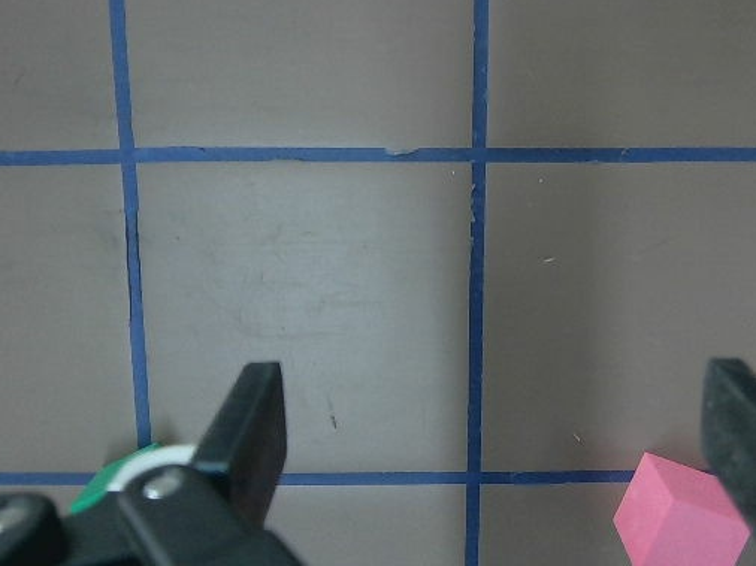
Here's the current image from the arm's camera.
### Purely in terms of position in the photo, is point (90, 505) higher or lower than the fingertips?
Lower.

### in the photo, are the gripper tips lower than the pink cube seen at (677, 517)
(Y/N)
N.

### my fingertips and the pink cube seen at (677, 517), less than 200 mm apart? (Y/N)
N.

